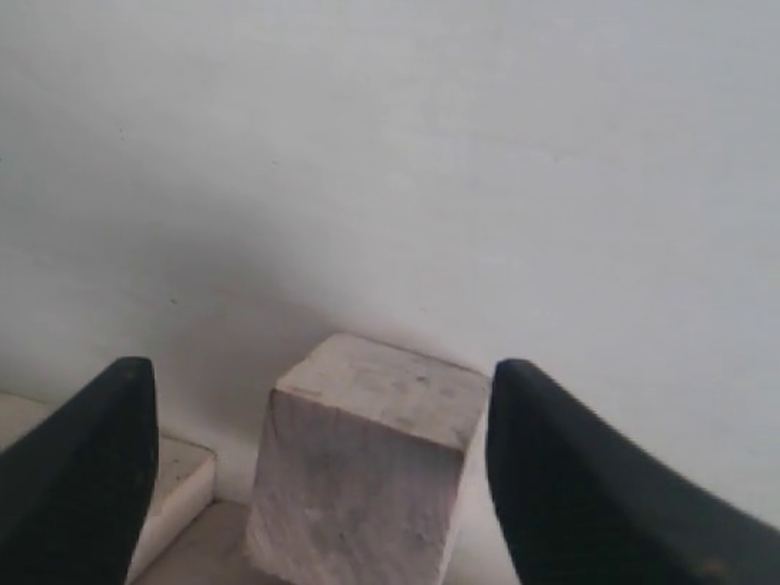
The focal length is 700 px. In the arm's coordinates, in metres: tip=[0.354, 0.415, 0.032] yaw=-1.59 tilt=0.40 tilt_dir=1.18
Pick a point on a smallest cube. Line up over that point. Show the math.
Smallest cube: at (365, 469)
Spot straight below the gripper: (389, 311)
Gap right in the image ≈ 0.007 m (measured in the arm's xy plane; from this camera angle, the point appears left of the landing spot)
Gap up in the image ≈ -0.015 m
Image right, in the arm's axes = (cos(yaw), sin(yaw)) = (cos(-1.59), sin(-1.59)) = (-0.019, -1.000)
Image up, in the arm's axes = (-sin(yaw), cos(yaw)) = (1.000, -0.019)
Move = gap right · image right + gap up · image up = 0.007 · (-0.019, -1.000) + (-0.015) · (1.000, -0.019) = (-0.015, -0.007) m
Goal = tip + move = (0.354, 0.415) + (-0.015, -0.007) = (0.339, 0.408) m
Length of the move = √((-0.015)² + (-0.007)²) = 0.017 m
Lined up before moving (within 0.02 m)? 0.017 < 0.02, so yes
